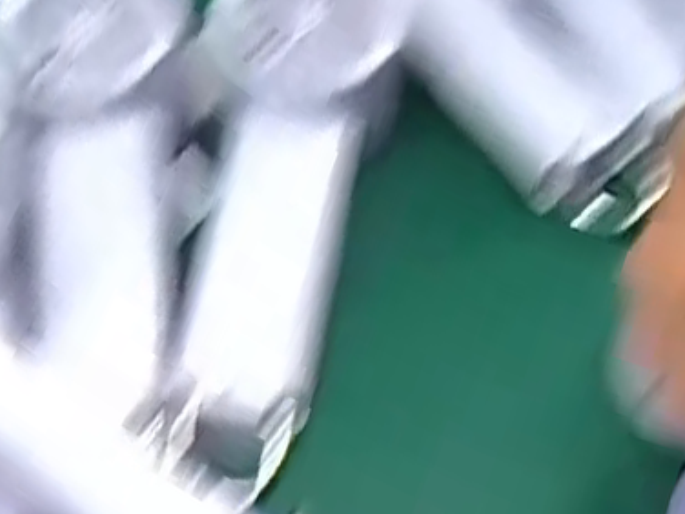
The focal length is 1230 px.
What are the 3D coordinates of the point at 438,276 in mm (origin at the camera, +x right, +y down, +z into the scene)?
(35, 7, 448)

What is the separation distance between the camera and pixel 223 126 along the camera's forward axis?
42.6cm

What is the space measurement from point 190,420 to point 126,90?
0.114 m

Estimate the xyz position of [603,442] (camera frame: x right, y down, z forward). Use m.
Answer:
(0.102, 0.072, 0.475)

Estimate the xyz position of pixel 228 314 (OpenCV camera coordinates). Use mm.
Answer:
(-39, 20, 432)

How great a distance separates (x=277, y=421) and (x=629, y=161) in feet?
0.564

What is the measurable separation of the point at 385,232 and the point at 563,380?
89 mm

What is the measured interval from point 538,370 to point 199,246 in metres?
0.135

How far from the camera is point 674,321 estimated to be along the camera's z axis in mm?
261

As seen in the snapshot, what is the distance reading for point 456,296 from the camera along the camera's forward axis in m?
0.451

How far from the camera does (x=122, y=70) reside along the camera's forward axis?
41.5cm

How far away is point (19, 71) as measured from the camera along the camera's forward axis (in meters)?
0.411

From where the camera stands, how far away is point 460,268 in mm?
440

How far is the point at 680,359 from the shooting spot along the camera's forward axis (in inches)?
10.55

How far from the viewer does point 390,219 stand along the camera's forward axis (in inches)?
17.27

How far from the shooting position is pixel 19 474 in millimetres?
335
